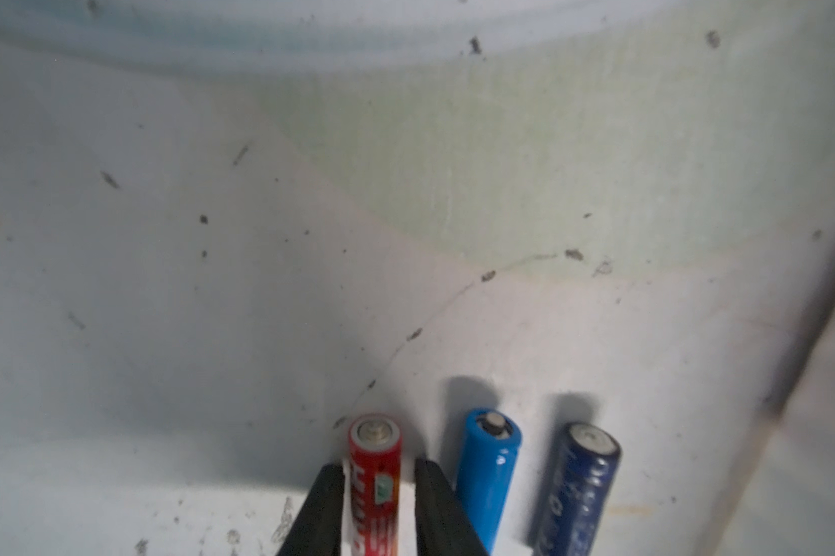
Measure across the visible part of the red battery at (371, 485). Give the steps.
True span ≈ 1.2 cm
Opposite edges: (350, 485), (399, 485)
Span in the image = 399 − 350 = 49 px
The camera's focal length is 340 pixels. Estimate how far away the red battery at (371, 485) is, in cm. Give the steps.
Distance = focal length × true span ÷ span in the image = 340 × 1.2 ÷ 49 = 8.3 cm
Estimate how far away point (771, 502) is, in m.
0.09
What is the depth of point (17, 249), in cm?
7.4
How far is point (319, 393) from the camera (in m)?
0.09
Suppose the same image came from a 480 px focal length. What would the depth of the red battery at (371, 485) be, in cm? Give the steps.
Distance = focal length × true span ÷ span in the image = 480 × 1.2 ÷ 49 = 11.8 cm
